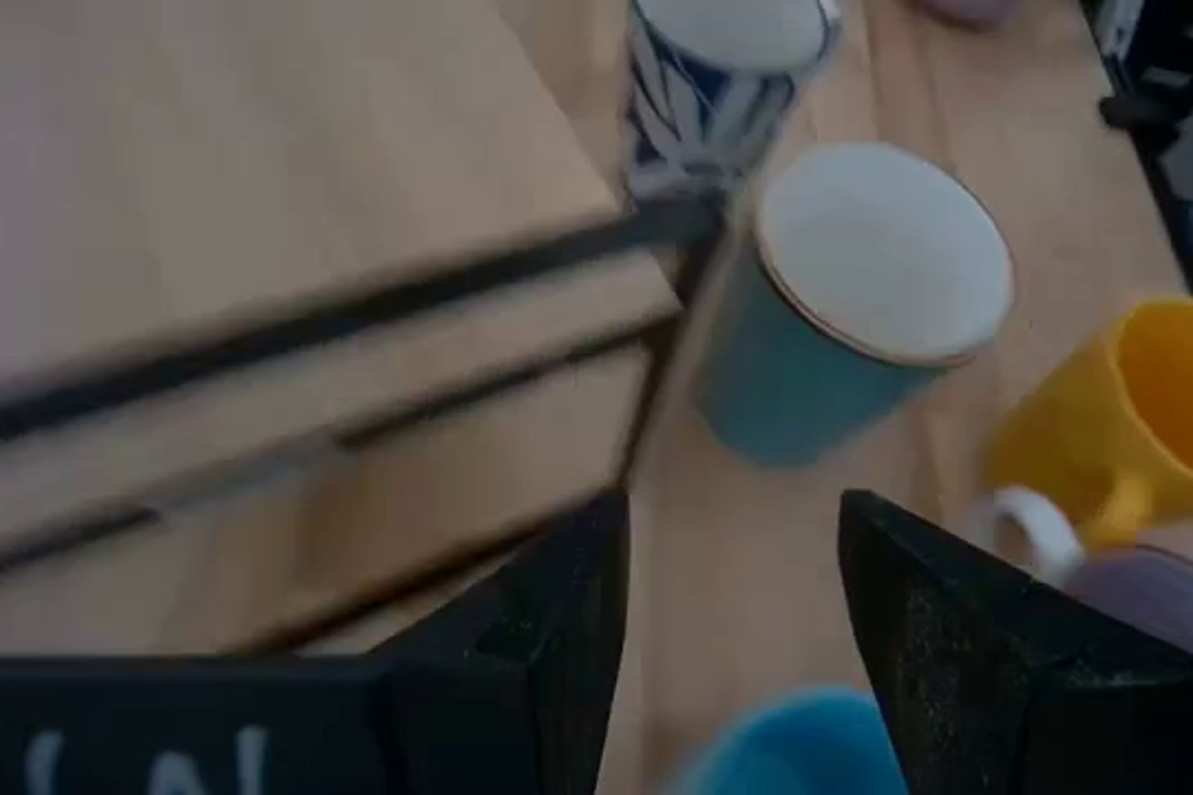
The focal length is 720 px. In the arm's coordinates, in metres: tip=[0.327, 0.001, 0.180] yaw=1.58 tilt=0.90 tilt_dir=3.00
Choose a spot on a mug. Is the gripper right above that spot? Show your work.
Mug: at (869, 294)
Going straight down, the gripper lands at: (618, 704)
Gap right in the image ≈ 0.062 m
Gap up in the image ≈ 0.108 m
Image right, in the arm's axes = (cos(yaw), sin(yaw)) = (cos(1.58), sin(1.58)) = (-0.009, 1.000)
Image up, in the arm's axes = (-sin(yaw), cos(yaw)) = (-1.000, -0.009)
Move = gap right × image right + gap up × image up = 0.062 × (-0.009, 1.000) + 0.108 × (-1.000, -0.009) = (-0.109, 0.061) m
Target = tip + move = (0.327, 0.001) + (-0.109, 0.061) = (0.218, 0.062) m
Distance to move = √((-0.109)² + 0.061²) = 0.125 m
Lined up (within 0.02 m)? 0.125 ≥ 0.02, so no
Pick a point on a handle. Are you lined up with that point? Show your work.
Handle: at (1017, 504)
Going straight down, the gripper lands at: (618, 704)
Gap right in the image ≈ 0.130 m
Gap up in the image ≈ 0.060 m
Image right, in the arm's axes = (cos(yaw), sin(yaw)) = (cos(1.58), sin(1.58)) = (-0.009, 1.000)
Image up, in the arm's axes = (-sin(yaw), cos(yaw)) = (-1.000, -0.009)
Move = gap right × image right + gap up × image up = 0.130 × (-0.009, 1.000) + 0.060 × (-1.000, -0.009) = (-0.061, 0.129) m
Target = tip + move = (0.327, 0.001) + (-0.061, 0.129) = (0.266, 0.130) m
Distance to move = √((-0.061)² + 0.129²) = 0.143 m
Lined up (within 0.02 m)? 0.143 ≥ 0.02, so no
